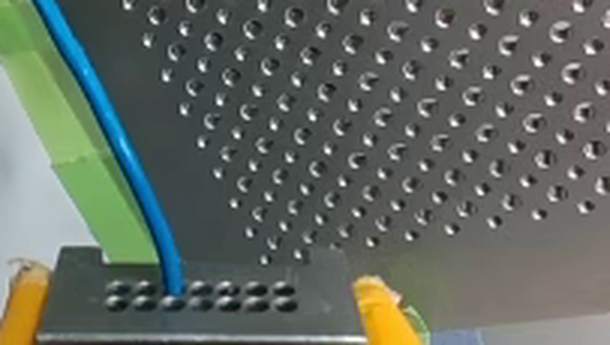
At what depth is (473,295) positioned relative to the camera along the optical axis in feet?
1.563

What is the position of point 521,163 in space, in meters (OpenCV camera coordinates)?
(0.096, -0.004, 0.422)

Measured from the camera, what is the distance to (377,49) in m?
0.399

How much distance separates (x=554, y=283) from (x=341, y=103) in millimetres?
141

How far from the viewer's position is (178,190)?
0.469 m

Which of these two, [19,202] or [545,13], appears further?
[19,202]

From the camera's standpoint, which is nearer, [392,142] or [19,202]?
[392,142]

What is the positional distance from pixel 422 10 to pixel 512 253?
0.138 m

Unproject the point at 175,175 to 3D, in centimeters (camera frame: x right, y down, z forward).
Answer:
(-6.6, 0.2, 46.3)

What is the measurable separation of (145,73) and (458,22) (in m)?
0.145

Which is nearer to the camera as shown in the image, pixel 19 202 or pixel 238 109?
pixel 238 109

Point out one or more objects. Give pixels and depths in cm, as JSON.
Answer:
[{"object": "bench", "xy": [527, 13], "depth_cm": 38.3}]

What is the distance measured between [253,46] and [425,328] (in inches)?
7.32

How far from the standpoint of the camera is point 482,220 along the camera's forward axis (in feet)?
1.463

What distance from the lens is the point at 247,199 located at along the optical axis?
463mm

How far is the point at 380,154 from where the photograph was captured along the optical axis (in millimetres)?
432

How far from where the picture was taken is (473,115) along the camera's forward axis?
0.411 m

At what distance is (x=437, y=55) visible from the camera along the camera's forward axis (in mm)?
396
